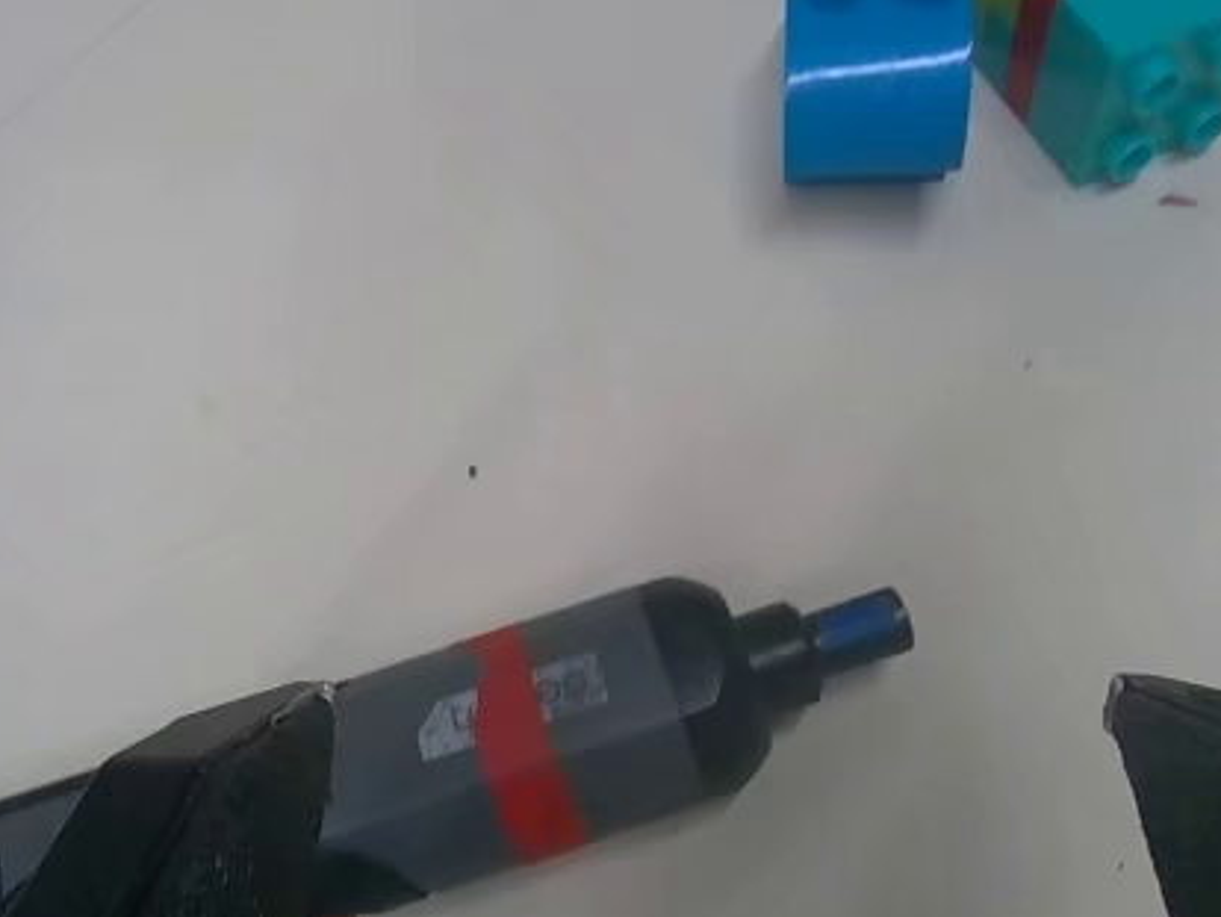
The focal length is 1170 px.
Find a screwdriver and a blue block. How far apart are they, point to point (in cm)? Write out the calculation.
Screwdriver: at (508, 747), depth: about 15.1 cm
Blue block: at (877, 25), depth: about 18.7 cm
Offset across the image: about 12.6 cm
Depth offset = 18.7 - 15.1 = 3.6 cm
Distance = sqrt(offset across the image^2 + depth offset^2) = sqrt(12.6^2 + 3.6^2) = 13.1 cm
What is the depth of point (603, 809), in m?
0.153
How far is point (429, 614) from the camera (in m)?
0.194
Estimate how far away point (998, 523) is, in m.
0.189
